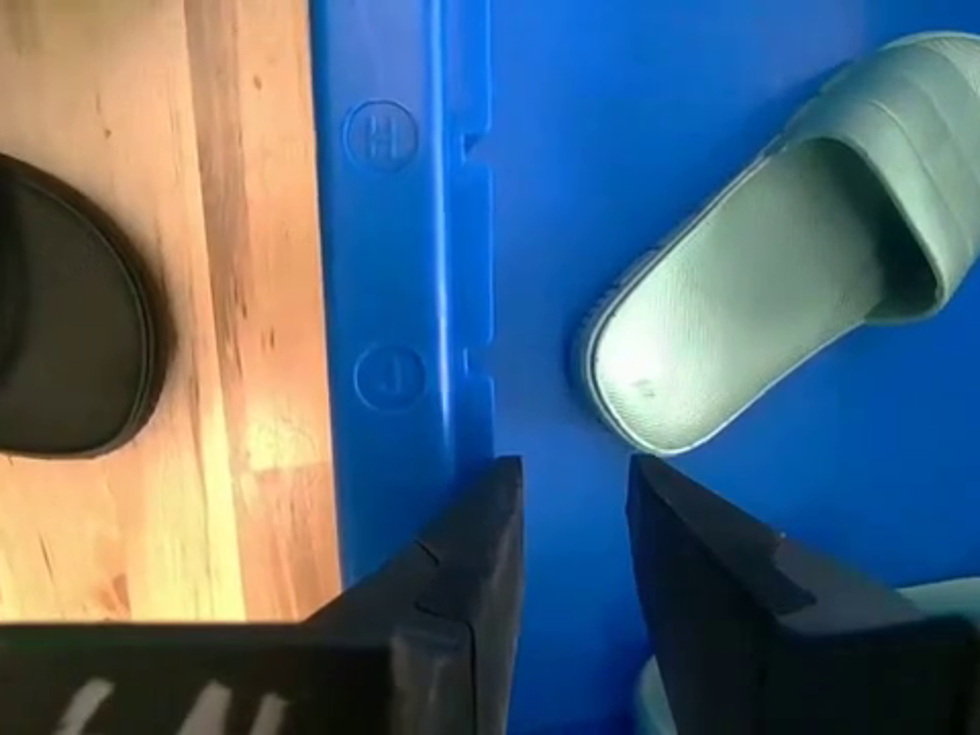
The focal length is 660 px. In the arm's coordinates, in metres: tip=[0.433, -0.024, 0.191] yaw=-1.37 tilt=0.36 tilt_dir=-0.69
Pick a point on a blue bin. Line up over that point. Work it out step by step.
Blue bin: at (537, 123)
Where the gripper would land: (418, 358)
Error right in the picture ≈ 0.052 m
Error up in the picture ≈ 0.101 m
Picture right, in the arm's axes = (cos(yaw), sin(yaw)) = (cos(-1.37), sin(-1.37)) = (0.199, -0.980)
Picture up, in the arm's axes = (-sin(yaw), cos(yaw)) = (0.980, 0.199)
Move = error right × picture right + error up × picture up = 0.052 × (0.199, -0.980) + 0.101 × (0.980, 0.199) = (0.109, -0.031) m
Target = tip + move = (0.433, -0.024) + (0.109, -0.031) = (0.542, -0.055) m
Length of the move = √(0.109² + (-0.031)²) = 0.113 m
Lined up before the move (within 0.02 m)? 0.113 ≥ 0.02, so no
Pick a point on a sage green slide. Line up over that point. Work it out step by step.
Sage green slide: at (831, 243)
Where the gripper would land: (418, 358)
Error right in the picture ≈ 0.182 m
Error up in the picture ≈ 0.050 m
Picture right, in the arm's axes = (cos(yaw), sin(yaw)) = (cos(-1.37), sin(-1.37)) = (0.199, -0.980)
Picture up, in the arm's axes = (-sin(yaw), cos(yaw)) = (0.980, 0.199)
Move = error right × picture right + error up × picture up = 0.182 × (0.199, -0.980) + 0.050 × (0.980, 0.199) = (0.085, -0.168) m
Target = tip + move = (0.433, -0.024) + (0.085, -0.168) = (0.518, -0.192) m
Length of the move = √(0.085² + (-0.168)²) = 0.188 m
Lined up before the move (within 0.02 m)? 0.188 ≥ 0.02, so no
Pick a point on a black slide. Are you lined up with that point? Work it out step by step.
Black slide: at (7, 303)
Where the gripper would land: (418, 358)
Error right in the picture ≈ -0.143 m
Error up in the picture ≈ 0.026 m
Picture right, in the arm's axes = (cos(yaw), sin(yaw)) = (cos(-1.37), sin(-1.37)) = (0.199, -0.980)
Picture up, in the arm's axes = (-sin(yaw), cos(yaw)) = (0.980, 0.199)
Move = error right × picture right + error up × picture up = -0.143 × (0.199, -0.980) + 0.026 × (0.980, 0.199) = (-0.003, 0.145) m
Target = tip + move = (0.433, -0.024) + (-0.003, 0.145) = (0.430, 0.121) m
Length of the move = √((-0.003)² + 0.145²) = 0.145 m
Lined up (within 0.02 m)? 0.145 ≥ 0.02, so no
